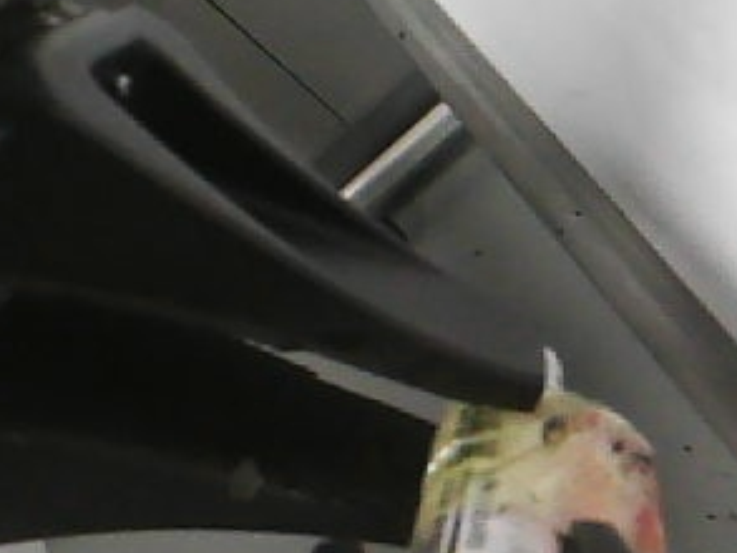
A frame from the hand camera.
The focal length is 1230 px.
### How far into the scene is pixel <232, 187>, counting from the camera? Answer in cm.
16.2

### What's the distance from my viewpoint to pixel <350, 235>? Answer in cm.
16.6

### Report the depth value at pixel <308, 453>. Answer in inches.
6.5

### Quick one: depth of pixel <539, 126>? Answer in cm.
30.0

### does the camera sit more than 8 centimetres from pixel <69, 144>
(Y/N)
Y

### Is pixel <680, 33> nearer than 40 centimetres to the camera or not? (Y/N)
Y

